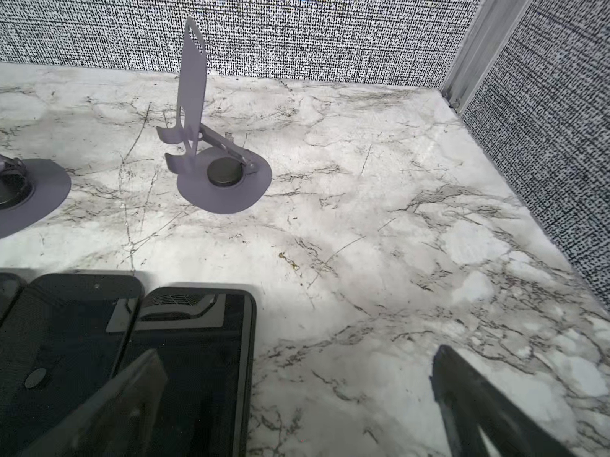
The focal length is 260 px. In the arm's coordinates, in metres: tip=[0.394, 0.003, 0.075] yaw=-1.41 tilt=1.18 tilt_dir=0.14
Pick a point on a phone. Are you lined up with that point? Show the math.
Phone: pixel (197, 323)
Spot straight below the gripper: (278, 396)
Offset right in the picture ≈ -0.049 m
Offset up in the picture ≈ 0.032 m
Picture right, in the arm's axes = (cos(yaw), sin(yaw)) = (cos(-1.41), sin(-1.41)) = (0.160, -0.987)
Picture up, in the arm's axes = (-sin(yaw), cos(yaw)) = (0.987, 0.160)
Move = offset right × picture right + offset up × picture up = -0.049 × (0.160, -0.987) + 0.032 × (0.987, 0.160) = (0.024, 0.053) m
New position = tip + move = (0.394, 0.003) + (0.024, 0.053) = (0.418, 0.056) m
Distance to move = √(0.024² + 0.053²) = 0.058 m
Lined up (within 0.02 m)? 0.058 ≥ 0.02, so no
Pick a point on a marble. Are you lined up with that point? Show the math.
Marble: pixel (389, 252)
Spot straight below the gripper: (278, 396)
Offset right in the picture ≈ 0.086 m
Offset up in the picture ≈ 0.091 m
Picture right, in the arm's axes = (cos(yaw), sin(yaw)) = (cos(-1.41), sin(-1.41)) = (0.160, -0.987)
Picture up, in the arm's axes = (-sin(yaw), cos(yaw)) = (0.987, 0.160)
Move = offset right × picture right + offset up × picture up = 0.086 × (0.160, -0.987) + 0.091 × (0.987, 0.160) = (0.104, -0.070) m
New position = tip + move = (0.394, 0.003) + (0.104, -0.070) = (0.498, -0.067) m
Distance to move = √(0.104² + (-0.070)²) = 0.125 m
Lined up (within 0.02 m)? 0.125 ≥ 0.02, so no
